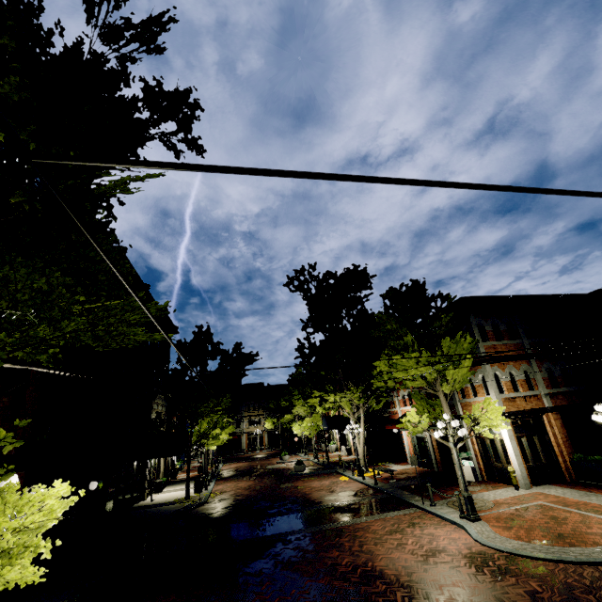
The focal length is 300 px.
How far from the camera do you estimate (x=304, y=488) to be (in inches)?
792

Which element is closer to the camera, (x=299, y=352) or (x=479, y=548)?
(x=479, y=548)

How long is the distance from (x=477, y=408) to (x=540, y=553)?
559 cm

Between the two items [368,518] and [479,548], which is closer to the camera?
[479,548]

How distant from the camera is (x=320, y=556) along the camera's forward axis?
388 inches

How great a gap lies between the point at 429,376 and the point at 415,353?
1514 mm

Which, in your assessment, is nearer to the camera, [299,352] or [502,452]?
[502,452]

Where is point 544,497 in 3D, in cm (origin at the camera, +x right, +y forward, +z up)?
(1038, 1284, -837)

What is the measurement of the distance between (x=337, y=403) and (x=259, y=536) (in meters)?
11.5

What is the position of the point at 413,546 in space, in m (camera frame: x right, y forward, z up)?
(3.66, 9.80, -8.01)

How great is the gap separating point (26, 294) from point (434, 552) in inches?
479

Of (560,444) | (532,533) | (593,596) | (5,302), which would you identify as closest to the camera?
(5,302)

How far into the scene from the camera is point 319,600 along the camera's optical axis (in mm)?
7477

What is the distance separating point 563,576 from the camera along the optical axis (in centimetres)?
741

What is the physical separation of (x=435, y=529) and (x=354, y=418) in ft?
41.0

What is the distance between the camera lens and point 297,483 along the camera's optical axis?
22.2 m

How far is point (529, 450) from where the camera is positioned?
15.0 metres

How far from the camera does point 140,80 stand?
188 inches

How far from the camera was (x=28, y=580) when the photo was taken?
2.69 m

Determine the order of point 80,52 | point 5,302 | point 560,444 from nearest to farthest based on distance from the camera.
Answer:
point 5,302
point 80,52
point 560,444

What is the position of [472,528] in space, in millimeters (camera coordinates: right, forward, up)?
(5939, 10414, -7859)

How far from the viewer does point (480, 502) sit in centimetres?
1289

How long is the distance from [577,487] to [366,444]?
20.0 meters
